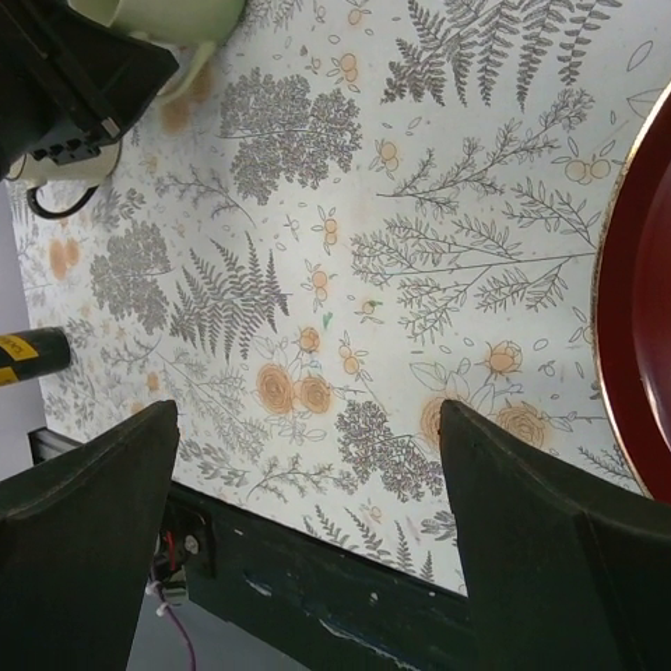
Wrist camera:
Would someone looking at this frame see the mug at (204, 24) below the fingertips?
no
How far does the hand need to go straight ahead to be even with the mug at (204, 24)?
309 millimeters
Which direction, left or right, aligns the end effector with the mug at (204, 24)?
left
